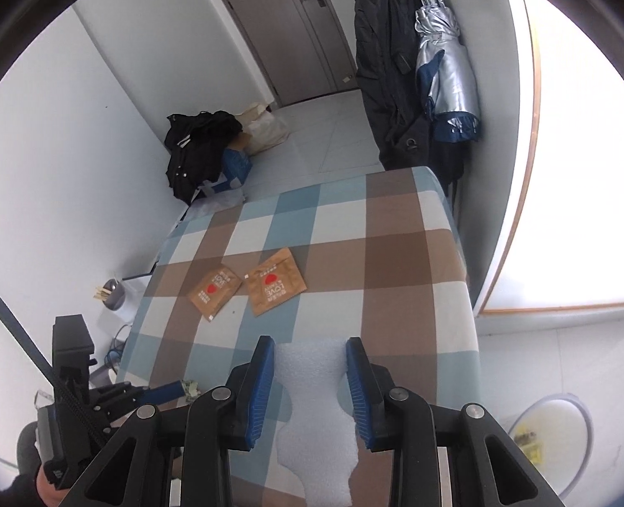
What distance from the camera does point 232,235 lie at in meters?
0.362

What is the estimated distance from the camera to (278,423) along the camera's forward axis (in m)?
0.181

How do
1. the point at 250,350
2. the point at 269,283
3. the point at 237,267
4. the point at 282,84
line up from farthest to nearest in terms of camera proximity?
the point at 282,84 > the point at 237,267 > the point at 269,283 > the point at 250,350

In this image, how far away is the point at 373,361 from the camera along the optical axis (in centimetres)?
18.9

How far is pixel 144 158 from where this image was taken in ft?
3.455

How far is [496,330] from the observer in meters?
0.469

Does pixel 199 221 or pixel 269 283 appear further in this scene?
pixel 199 221

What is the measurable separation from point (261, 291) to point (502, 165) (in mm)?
322

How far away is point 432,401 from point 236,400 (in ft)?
0.487

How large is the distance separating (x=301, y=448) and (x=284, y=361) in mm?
43

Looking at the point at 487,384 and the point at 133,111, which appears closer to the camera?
the point at 487,384

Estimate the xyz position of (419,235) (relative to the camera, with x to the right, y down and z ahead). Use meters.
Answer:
(0.109, -0.019, 0.246)

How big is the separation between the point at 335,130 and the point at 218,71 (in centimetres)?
109.9

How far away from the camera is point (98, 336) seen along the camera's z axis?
78.2cm

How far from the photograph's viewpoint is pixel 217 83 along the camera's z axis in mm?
1566

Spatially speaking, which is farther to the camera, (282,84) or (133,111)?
(282,84)

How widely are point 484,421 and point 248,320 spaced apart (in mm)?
239

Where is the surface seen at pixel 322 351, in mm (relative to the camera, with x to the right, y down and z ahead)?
(5, 46, 115)

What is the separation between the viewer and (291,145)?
152.9 cm

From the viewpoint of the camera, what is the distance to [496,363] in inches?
17.80

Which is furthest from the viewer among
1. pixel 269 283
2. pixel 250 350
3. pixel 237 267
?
pixel 237 267

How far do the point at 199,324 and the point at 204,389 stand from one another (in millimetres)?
84

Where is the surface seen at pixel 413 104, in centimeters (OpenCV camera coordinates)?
(15.6, -23.5, 33.2)
